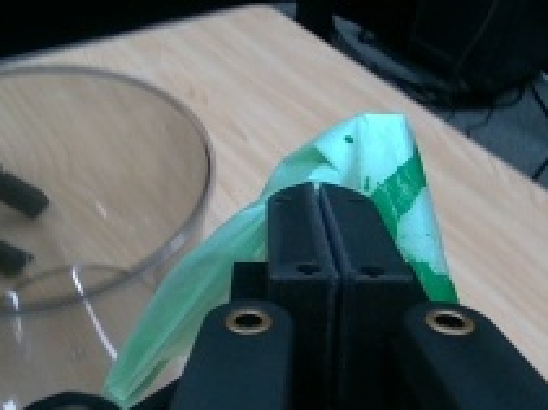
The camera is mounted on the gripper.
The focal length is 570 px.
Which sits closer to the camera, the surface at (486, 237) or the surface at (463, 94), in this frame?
the surface at (486, 237)

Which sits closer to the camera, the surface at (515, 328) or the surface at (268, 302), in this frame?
the surface at (268, 302)

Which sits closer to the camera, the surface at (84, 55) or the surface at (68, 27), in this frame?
the surface at (84, 55)

